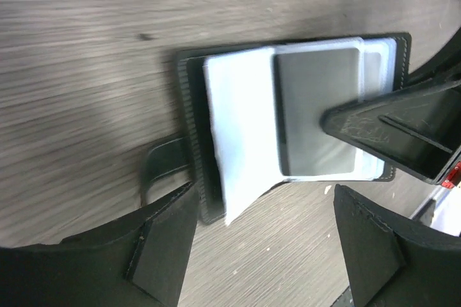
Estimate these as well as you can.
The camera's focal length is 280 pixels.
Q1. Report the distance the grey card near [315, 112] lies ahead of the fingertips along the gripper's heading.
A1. Approximately 0.057 metres.

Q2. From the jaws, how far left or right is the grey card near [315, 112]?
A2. Just about 0.033 metres to the right.

